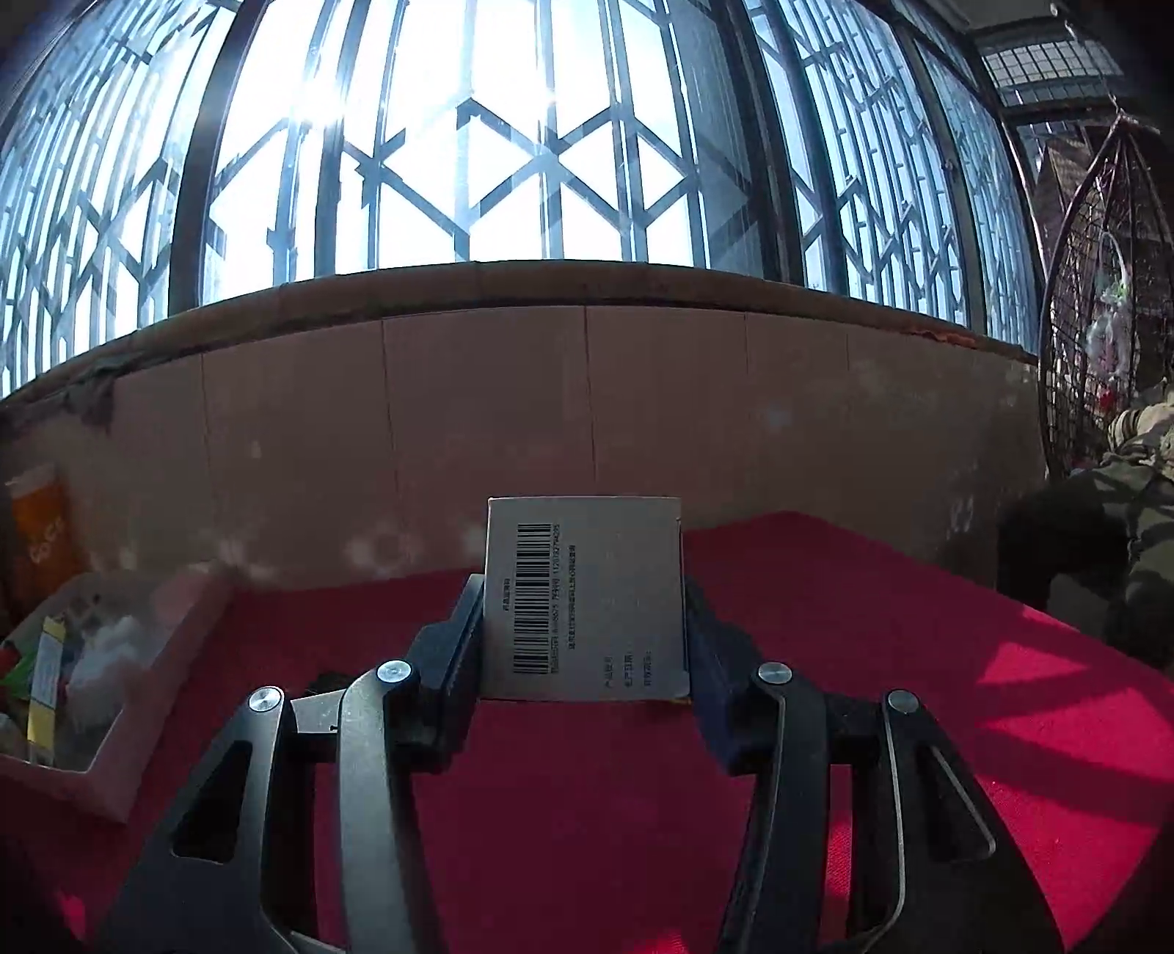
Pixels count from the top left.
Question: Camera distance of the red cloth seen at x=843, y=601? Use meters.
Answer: 0.307 m

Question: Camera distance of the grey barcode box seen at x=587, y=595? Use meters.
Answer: 0.099 m

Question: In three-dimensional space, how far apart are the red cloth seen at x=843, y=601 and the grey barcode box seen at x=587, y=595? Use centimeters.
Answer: 30.2 cm

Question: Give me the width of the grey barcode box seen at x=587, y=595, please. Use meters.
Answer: 0.046 m

